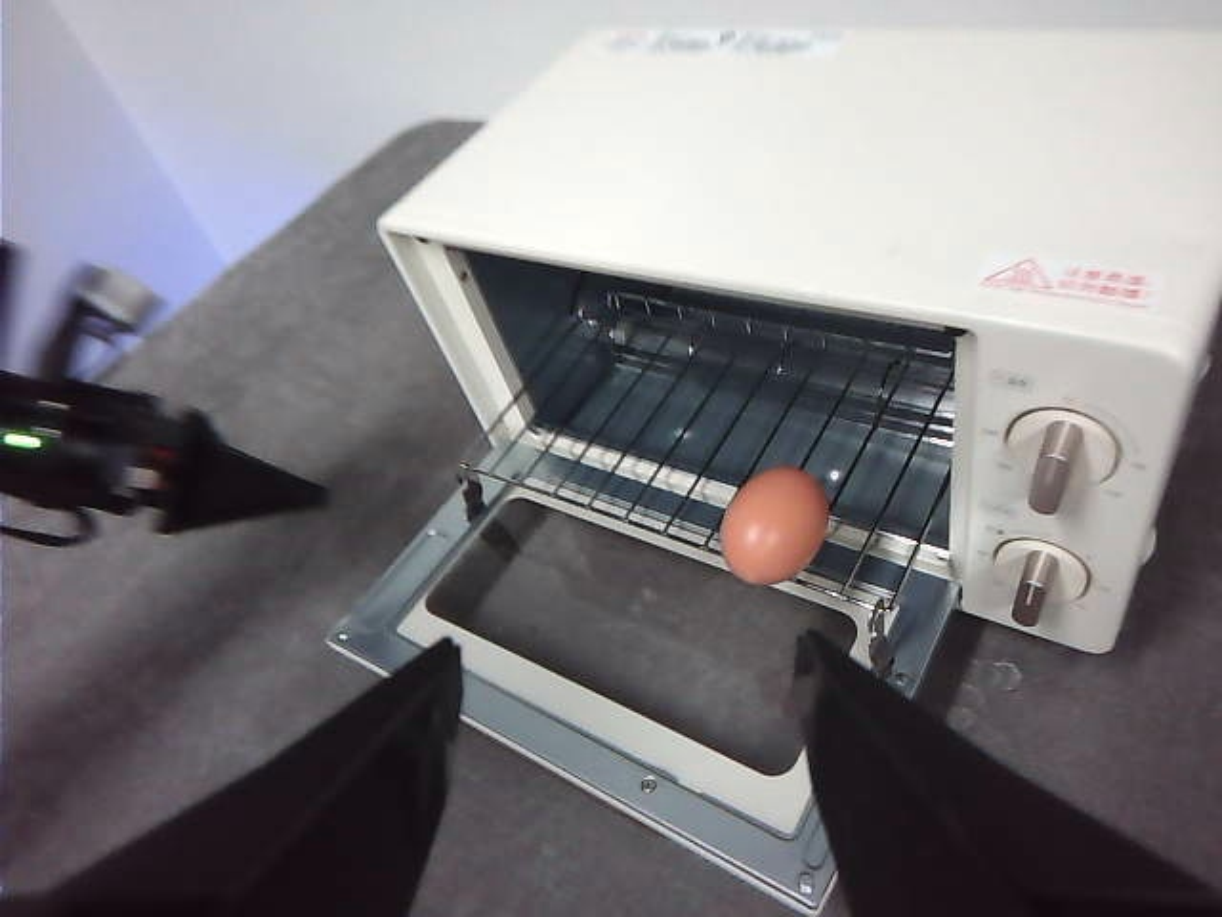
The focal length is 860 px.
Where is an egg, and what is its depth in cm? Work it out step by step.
Pixel: (774, 524)
Endpoints: (739, 577), (808, 474)
Apparent size = √((808 − 739)² + (577 − 474)²) = 124 px
Actual size ≈ 5.6 cm
Depth = focal length × actual size ÷ apparent size = 860 × 5.6 ÷ 124 = 38.8 cm
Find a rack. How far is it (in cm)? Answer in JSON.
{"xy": [655, 402], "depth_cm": 55.5}
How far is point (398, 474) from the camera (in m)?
0.611
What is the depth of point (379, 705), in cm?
9.9
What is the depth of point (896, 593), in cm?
39.8
